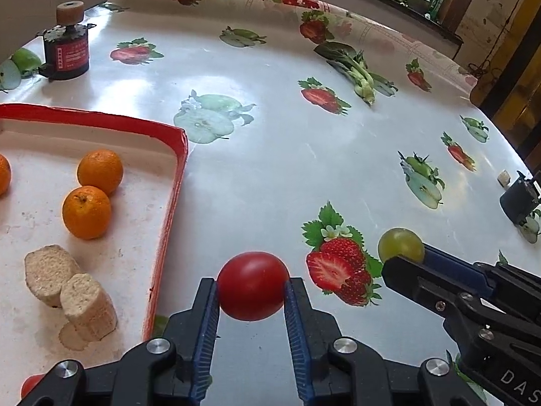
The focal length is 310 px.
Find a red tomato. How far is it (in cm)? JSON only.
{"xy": [253, 286], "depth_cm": 12.0}
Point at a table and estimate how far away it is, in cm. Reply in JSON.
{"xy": [316, 159], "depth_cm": 30.7}
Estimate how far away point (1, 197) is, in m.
0.19
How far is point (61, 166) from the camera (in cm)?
22.1
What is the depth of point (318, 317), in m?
0.10
